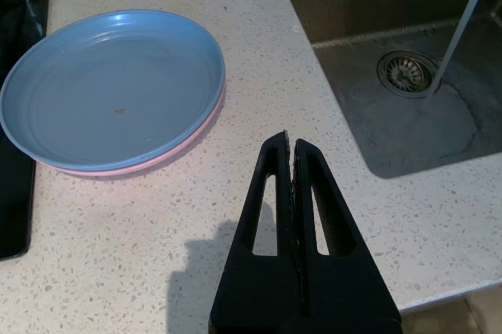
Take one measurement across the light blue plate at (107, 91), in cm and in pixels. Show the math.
Real size ≈ 18.9 cm
Opposite edges: (0, 120), (223, 62)
Apparent size = √((223 − 0)² + (120 − 62)²) = 230 px
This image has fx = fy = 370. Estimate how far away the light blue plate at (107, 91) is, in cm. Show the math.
Distance from the camera = focal length × real size / apparent size = 370 × 18.9 / 230 = 30.4 cm
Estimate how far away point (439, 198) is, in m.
0.295
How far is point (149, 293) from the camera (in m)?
0.263
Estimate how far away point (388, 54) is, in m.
0.696
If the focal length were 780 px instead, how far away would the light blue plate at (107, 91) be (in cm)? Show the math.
Distance from the camera = focal length × real size / apparent size = 780 × 18.9 / 230 = 64.1 cm
